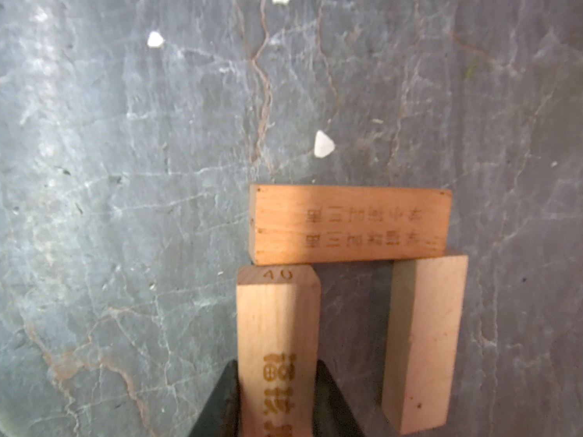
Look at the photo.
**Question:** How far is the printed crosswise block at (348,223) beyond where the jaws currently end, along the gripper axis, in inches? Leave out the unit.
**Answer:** 0.9

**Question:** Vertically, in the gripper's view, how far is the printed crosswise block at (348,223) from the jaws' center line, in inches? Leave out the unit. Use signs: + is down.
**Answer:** -1.9

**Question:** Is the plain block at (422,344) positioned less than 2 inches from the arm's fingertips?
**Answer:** no

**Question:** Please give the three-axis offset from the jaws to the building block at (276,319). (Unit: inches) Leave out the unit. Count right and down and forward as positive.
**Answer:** (0.0, -1.2, -0.2)

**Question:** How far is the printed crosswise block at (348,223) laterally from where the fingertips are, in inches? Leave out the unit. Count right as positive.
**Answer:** 1.0

